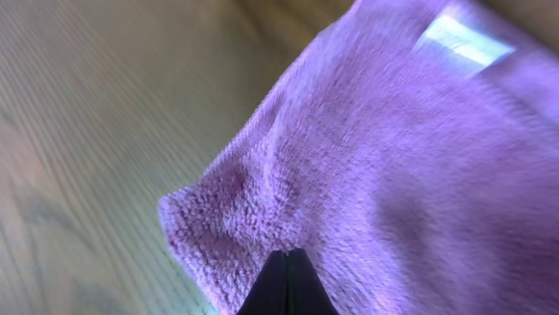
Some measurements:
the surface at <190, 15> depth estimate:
0.202 m
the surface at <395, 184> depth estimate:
0.129 m
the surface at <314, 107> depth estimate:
0.139 m
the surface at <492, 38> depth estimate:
0.119 m
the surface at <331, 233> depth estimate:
0.134 m
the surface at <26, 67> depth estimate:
0.274 m
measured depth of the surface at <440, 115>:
0.124 m
